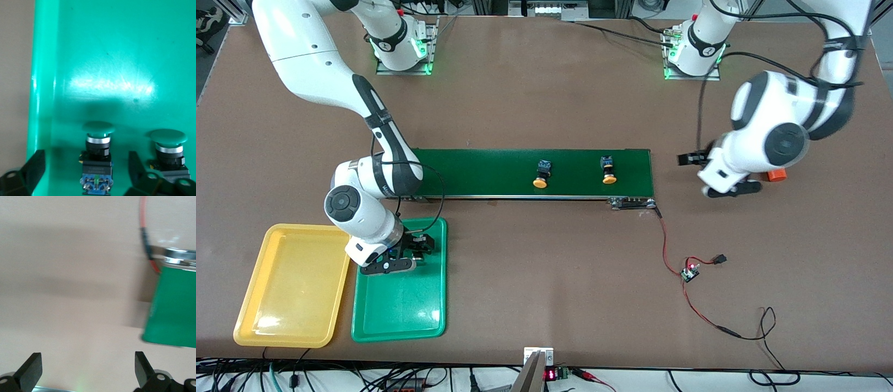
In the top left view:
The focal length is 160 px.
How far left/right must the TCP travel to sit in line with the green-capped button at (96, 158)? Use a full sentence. Laterally, the green-capped button at (96, 158) lies away from the gripper tips by 0.4 inches to the right.
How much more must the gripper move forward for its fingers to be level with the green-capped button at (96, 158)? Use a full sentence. Along the gripper's pointing direction, the green-capped button at (96, 158) lies ahead of the fingertips by 0.4 inches.
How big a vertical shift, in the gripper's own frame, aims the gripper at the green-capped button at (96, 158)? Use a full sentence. In the wrist view, the vertical jog that puts the tool tip in line with the green-capped button at (96, 158) is 0.4 inches down.
